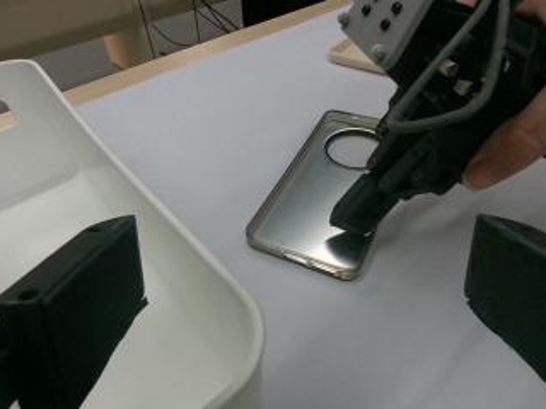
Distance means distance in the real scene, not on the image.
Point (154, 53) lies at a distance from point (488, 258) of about 186 centimeters.
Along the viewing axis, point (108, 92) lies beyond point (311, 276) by 23 centimeters.
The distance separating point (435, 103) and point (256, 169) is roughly 15 centimeters.
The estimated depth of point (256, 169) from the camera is 30 centimeters.
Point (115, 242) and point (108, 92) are 43 centimeters apart.
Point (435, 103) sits 18 centimeters from the camera.
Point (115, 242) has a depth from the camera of 8 centimeters.
